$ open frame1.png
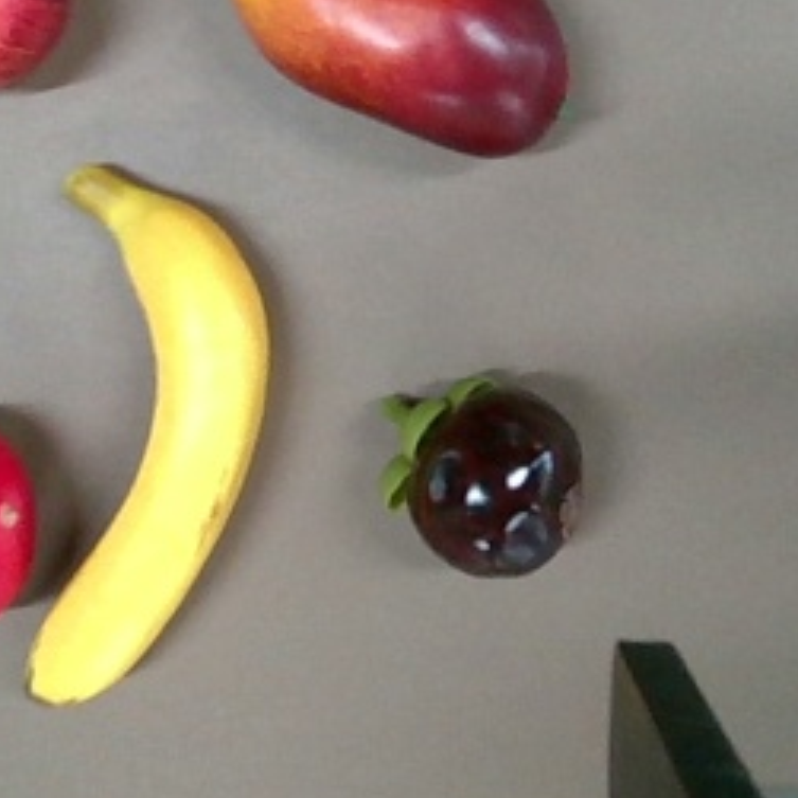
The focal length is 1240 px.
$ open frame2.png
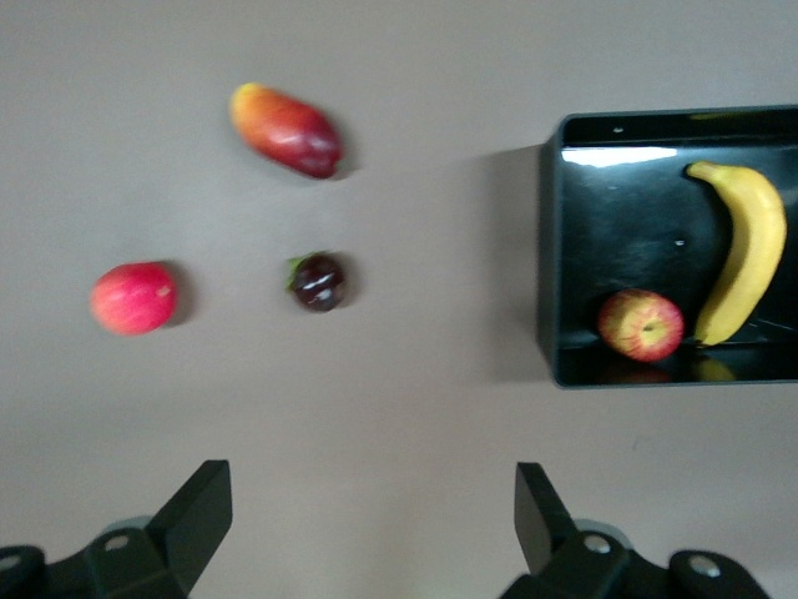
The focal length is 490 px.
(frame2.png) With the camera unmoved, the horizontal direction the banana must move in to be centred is left.
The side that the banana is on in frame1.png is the left.
